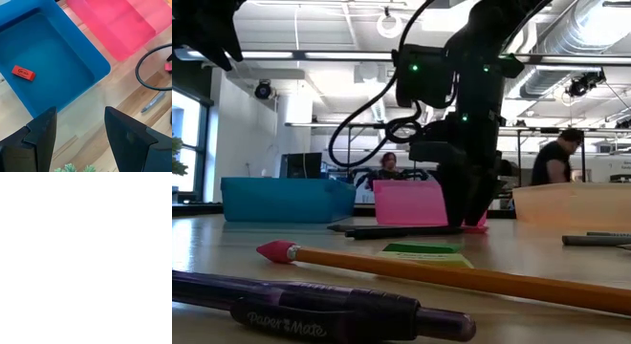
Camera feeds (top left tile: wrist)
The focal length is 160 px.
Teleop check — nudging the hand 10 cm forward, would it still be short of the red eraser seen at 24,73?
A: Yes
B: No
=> A
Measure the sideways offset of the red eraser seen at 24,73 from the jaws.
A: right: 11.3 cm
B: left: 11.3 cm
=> B
